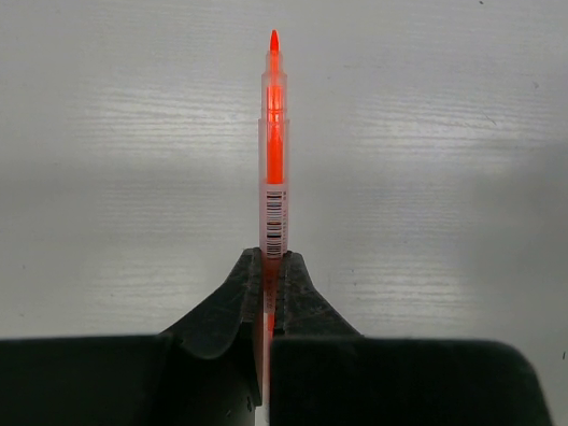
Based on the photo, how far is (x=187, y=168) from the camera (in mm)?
242

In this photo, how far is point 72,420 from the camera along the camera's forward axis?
0.031 m

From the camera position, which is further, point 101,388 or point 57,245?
point 57,245

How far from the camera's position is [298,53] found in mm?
237

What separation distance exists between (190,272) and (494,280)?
0.606 feet

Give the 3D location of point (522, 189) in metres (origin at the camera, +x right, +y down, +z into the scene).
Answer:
(0.144, -0.014, 0.250)

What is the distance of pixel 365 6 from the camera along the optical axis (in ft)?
0.770

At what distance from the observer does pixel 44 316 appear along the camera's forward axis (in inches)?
9.83

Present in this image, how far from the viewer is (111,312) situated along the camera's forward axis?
0.251 m

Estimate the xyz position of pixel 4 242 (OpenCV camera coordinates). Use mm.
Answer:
(-161, 17, 243)

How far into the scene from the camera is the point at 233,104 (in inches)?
9.40

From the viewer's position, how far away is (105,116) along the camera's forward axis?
9.33 inches

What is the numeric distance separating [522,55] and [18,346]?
0.920ft

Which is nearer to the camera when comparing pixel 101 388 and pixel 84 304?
pixel 101 388

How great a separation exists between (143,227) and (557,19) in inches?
10.56

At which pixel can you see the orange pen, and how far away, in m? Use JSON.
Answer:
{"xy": [273, 154], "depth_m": 0.139}

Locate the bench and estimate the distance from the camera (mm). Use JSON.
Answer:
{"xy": [72, 112], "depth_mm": 236}

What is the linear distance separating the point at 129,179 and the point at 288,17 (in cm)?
12.8
